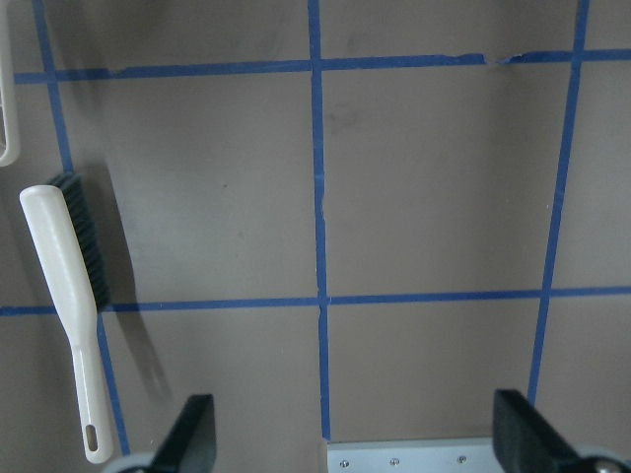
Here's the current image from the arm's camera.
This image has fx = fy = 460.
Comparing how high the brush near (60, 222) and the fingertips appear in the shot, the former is higher.
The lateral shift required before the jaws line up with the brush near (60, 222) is 245 mm left.
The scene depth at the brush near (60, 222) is 410 mm.
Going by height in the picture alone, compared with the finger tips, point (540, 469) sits lower.
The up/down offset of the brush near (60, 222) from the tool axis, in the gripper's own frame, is 46 mm up.
